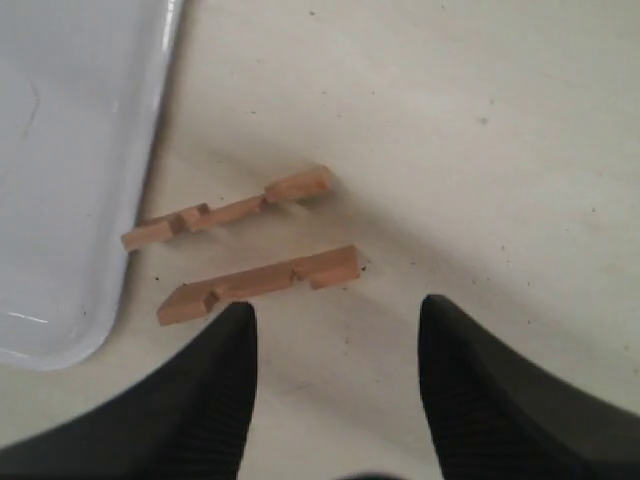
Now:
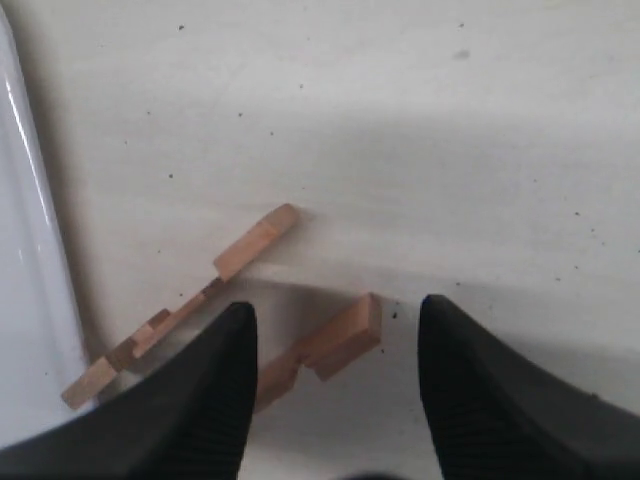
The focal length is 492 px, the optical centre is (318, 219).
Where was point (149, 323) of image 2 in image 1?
[197, 209]
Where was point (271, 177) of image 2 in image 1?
[324, 145]
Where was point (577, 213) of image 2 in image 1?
[505, 250]
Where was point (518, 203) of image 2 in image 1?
[474, 229]
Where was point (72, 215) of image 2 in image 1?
[165, 108]
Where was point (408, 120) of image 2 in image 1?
[431, 147]
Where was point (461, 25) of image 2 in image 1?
[491, 102]
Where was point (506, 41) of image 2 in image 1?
[512, 125]
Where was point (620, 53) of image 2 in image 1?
[572, 163]
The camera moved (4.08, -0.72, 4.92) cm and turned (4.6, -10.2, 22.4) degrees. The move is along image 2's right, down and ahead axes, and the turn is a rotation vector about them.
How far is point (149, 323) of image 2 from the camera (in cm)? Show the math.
In image 1: (197, 209)
Lens distortion: small
With the camera's turn undone = (197, 209) rotated by (-4.6, 10.2, -22.4) degrees = (297, 277)
Parallax in x = 297 − 149 = 148 px
Pixels from centre = 297 − 318 = -21 px
Depth = (focal length × move right − pixels from centre × move ahead) ÷ parallax = (492 × 4.08 − (-21) × 4.92) ÷ 148 = (2007.36 − (-103.32)) ÷ 148 = 2110.68 ÷ 148 = 14.3 cm
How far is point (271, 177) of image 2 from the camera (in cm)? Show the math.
In image 1: (324, 145)
Lens distortion: small
With the camera's turn undone = (324, 145) rotated by (-4.6, 10.2, -22.4) degrees = (389, 170)
Parallax in x = 389 − 271 = 118 px
Pixels from centre = 389 − 318 = 71 px
Depth = (focal length × move right − pixels from centre × move ahead) ÷ parallax = (492 × 4.08 − 71 × 4.92) ÷ 118 = (2007.36 − 349.32) ÷ 118 = 1658.04 ÷ 118 = 14.1 cm
